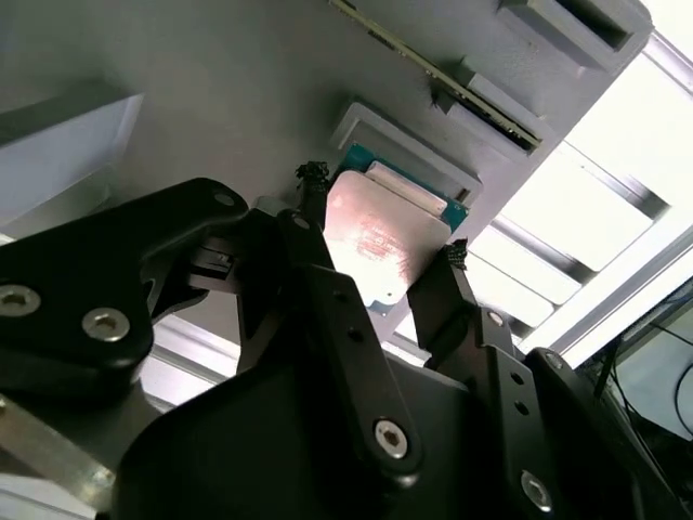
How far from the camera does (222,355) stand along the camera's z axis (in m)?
0.235

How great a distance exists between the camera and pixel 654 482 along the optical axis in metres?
0.083

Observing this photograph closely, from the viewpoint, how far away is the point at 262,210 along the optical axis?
0.117 metres

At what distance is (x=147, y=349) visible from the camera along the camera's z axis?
65 millimetres

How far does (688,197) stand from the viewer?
0.580 feet

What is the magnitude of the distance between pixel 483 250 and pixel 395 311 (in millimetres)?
49

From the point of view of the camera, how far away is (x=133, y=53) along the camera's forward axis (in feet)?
0.497

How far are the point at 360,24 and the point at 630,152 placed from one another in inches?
4.60

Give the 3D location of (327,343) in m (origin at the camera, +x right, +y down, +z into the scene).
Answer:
(-0.003, 0.015, 0.074)

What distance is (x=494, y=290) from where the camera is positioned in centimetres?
20.5

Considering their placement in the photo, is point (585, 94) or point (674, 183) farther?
point (674, 183)

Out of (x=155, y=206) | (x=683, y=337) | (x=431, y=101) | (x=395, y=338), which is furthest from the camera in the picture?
(x=683, y=337)

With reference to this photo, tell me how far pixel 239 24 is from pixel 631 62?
13.9 centimetres

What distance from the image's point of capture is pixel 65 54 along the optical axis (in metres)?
0.153

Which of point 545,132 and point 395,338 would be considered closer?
point 545,132

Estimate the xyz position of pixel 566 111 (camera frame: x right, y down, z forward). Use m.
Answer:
(0.081, -0.053, 0.155)

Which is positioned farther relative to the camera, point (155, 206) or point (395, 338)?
point (395, 338)

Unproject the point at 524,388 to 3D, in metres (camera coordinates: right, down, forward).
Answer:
(0.038, 0.028, 0.091)

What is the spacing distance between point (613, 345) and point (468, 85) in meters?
1.088

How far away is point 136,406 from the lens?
2.54 inches

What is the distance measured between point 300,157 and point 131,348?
119 mm

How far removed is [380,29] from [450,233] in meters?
0.067

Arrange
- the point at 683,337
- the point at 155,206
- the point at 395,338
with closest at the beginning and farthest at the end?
the point at 155,206 → the point at 395,338 → the point at 683,337
